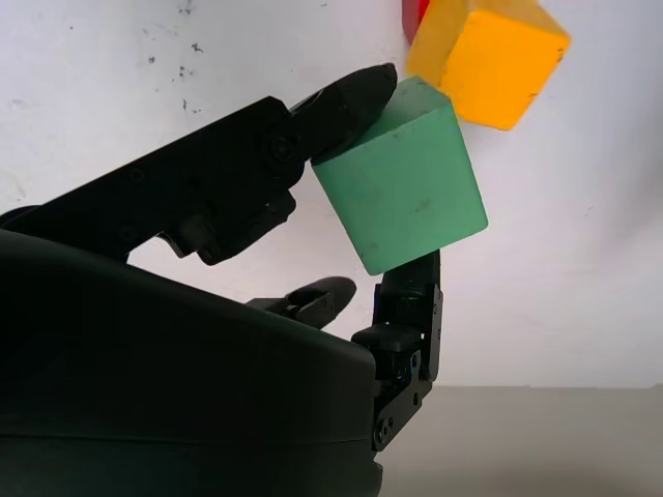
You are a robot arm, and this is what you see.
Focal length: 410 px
### depth of the spot at pixel (449, 319)
In millimetres, please.
Approx. 546 mm.

### Quick one: depth of the spot at pixel (269, 48) in millimetres?
Approx. 256 mm.

### Quick one: depth of the spot at pixel (510, 88) in millimetres?
Approx. 182 mm.

### distance from camera to the spot at pixel (259, 40) in millimetres?
Approx. 252 mm.

### Distance of the spot at pixel (264, 76) from the lens in millimetres?
Approx. 270 mm.

### When you look at this photo, can you tell me which of the two, the spot at pixel (478, 77) or the spot at pixel (646, 466), is positioned farther away from the camera that took it?
The spot at pixel (646, 466).

### Tell me the distance between the spot at pixel (264, 76) and the spot at pixel (646, 466). In millimetres, please.
Approx. 1215 mm.

